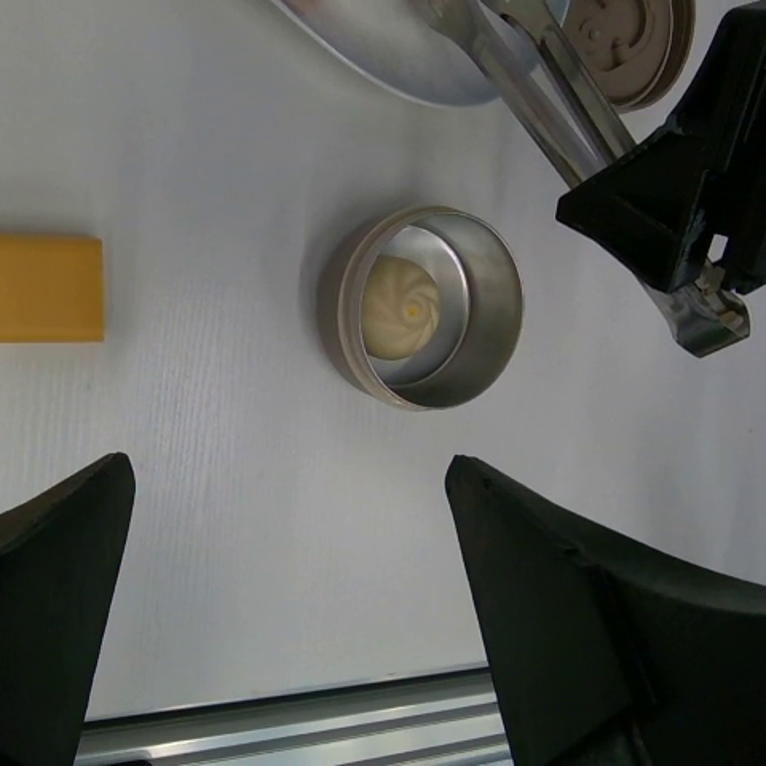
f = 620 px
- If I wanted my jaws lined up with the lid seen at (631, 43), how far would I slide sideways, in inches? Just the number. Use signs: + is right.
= 8.8
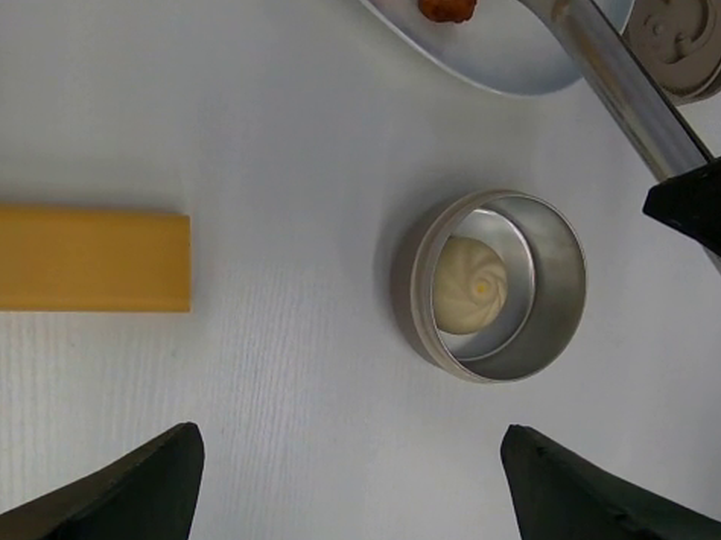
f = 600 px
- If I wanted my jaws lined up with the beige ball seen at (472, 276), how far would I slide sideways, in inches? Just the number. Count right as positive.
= 2.5
